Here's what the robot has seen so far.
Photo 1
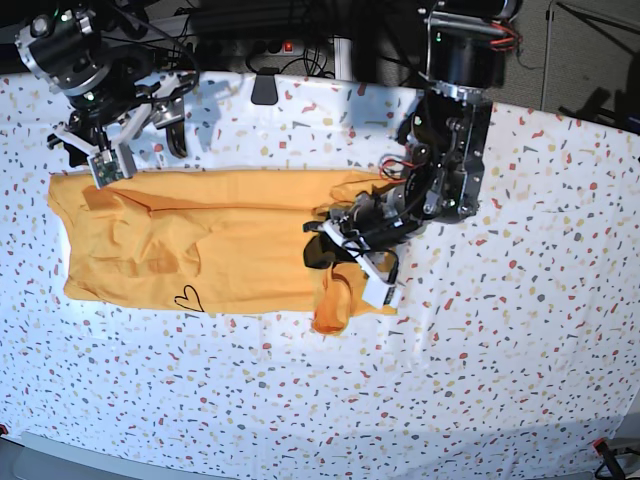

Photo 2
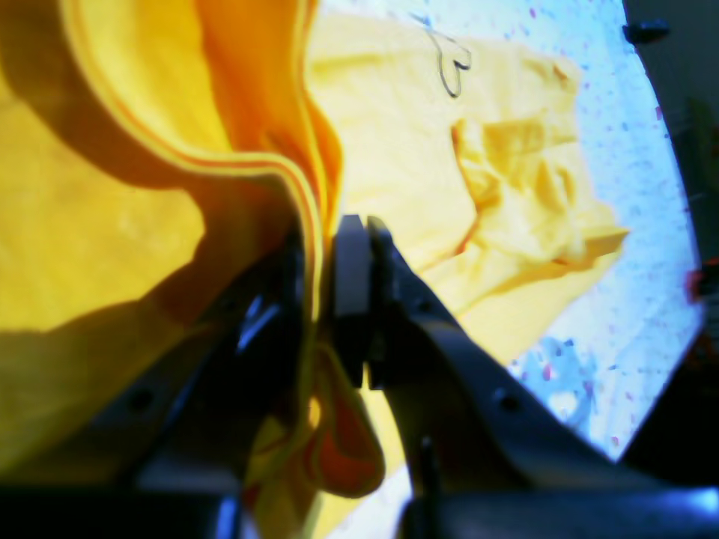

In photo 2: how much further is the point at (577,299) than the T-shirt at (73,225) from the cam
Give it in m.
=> About 0.213 m further away.
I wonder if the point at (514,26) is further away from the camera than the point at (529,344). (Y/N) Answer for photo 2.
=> Y
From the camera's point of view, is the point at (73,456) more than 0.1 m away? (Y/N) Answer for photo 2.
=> N
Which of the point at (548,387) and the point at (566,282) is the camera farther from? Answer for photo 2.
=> The point at (566,282) is the more distant one.
